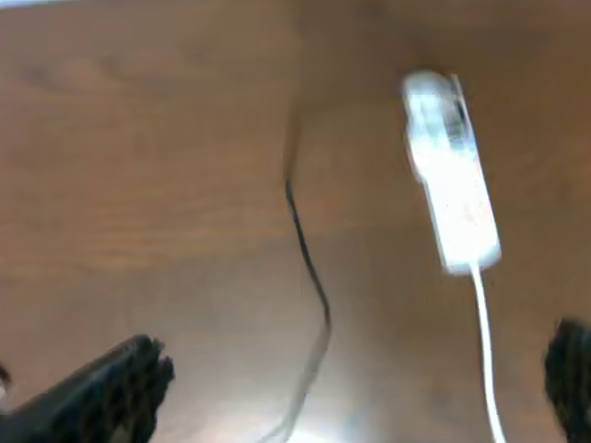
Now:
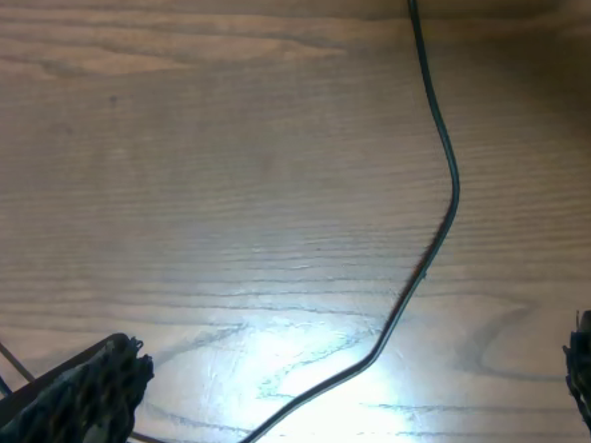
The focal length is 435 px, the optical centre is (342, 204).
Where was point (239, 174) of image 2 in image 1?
[196, 327]
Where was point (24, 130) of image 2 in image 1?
[59, 309]
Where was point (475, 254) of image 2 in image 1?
[344, 366]
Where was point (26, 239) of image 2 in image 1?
[56, 381]
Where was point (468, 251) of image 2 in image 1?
[340, 364]
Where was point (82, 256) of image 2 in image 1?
hidden
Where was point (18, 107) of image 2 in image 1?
[56, 295]
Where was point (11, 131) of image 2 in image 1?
[51, 310]
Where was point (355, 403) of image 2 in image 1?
out of view
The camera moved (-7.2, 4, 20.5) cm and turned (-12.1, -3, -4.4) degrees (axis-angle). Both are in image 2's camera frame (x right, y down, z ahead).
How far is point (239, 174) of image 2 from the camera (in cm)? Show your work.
Match in image 1: (196, 327)
Lens distortion: small
With the camera's turn undone = (196, 327) rotated by (12.1, 3, 4.4) degrees = (220, 221)
Parallax in y = 221 - 174 = 47 px
Pixels from centre = 221 - 204 = 17 px
Depth = (focal length × move down - pixels from centre × move ahead) / parallax = (435 × 4 - 17 × 20.5) / 47 = (1740 - 348.5) / 47 = 1391.5 / 47 = 29.6 cm
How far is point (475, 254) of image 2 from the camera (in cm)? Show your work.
Match in image 1: (344, 366)
Lens distortion: small
With the camera's turn undone = (344, 366) rotated by (12.1, 3, 4.4) degrees = (358, 268)
Parallax in x = 358 - 475 = -117 px
Pixels from centre = 358 - 342 = 16 px
Depth = (focal length × move right - pixels from centre × move ahead) / parallax = (435 × (-7.2) - 16 × 20.5) / (-117) = (-3132 - 328) / (-117) = -3460 / (-117) = 29.6 cm
